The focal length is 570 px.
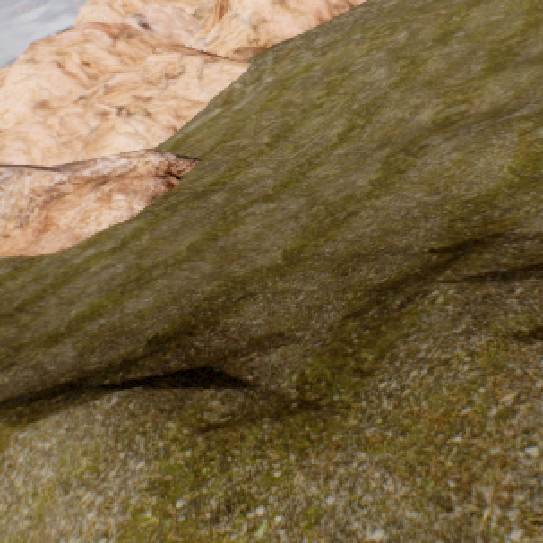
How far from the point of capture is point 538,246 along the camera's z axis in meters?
7.23

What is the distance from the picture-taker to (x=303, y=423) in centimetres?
568

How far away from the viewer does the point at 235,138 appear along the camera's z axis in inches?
812

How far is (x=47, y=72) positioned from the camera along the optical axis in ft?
101

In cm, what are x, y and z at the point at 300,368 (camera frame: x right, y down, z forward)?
(32, 101, 669)

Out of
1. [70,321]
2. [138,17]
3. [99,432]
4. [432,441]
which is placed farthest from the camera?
[138,17]

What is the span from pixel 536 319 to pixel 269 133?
602 inches

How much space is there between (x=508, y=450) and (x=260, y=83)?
890 inches

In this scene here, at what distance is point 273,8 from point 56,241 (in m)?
21.1

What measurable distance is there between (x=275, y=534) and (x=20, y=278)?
520 inches

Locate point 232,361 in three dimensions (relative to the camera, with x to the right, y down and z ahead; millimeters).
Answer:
(-488, 1028, 7350)

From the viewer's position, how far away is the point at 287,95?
21702 millimetres

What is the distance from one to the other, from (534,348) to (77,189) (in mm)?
16780

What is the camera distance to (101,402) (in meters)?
6.41

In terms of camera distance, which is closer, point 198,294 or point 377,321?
point 377,321

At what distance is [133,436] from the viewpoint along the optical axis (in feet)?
19.7

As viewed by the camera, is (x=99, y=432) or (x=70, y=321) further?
(x=70, y=321)

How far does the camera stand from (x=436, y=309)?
20.8 ft

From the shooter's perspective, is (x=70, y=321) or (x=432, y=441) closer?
(x=432, y=441)

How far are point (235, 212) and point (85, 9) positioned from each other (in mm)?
49640

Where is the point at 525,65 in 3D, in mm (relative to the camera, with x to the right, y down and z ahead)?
(6573, -5352, 14131)

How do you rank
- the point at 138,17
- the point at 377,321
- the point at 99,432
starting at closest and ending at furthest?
the point at 99,432, the point at 377,321, the point at 138,17

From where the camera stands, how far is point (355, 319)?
7137 mm
